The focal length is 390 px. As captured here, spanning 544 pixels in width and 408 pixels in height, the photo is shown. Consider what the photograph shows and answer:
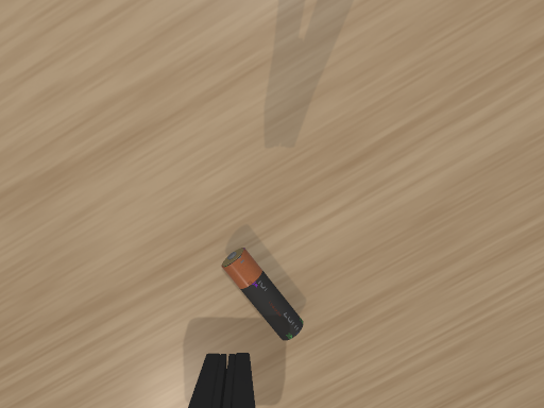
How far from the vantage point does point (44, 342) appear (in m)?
0.204

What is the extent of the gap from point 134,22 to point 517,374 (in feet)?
0.887

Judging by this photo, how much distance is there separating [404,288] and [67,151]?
0.179 metres

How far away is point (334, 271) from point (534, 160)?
0.113 m

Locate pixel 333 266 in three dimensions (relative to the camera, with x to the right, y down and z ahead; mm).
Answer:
(31, 32, 202)

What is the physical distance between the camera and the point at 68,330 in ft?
0.665

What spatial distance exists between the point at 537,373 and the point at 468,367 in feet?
0.136

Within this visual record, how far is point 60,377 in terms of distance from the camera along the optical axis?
0.209 m

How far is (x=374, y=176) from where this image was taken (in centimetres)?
19.3

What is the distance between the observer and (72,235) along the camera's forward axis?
191 millimetres

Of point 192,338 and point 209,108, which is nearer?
point 209,108

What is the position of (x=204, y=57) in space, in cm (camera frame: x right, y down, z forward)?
(-3.0, -6.5, 17.6)

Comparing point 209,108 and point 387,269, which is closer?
point 209,108

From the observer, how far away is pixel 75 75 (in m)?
0.174

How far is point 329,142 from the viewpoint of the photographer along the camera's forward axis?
187 millimetres

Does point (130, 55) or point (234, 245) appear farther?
point (234, 245)

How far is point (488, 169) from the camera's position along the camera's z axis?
0.195 m
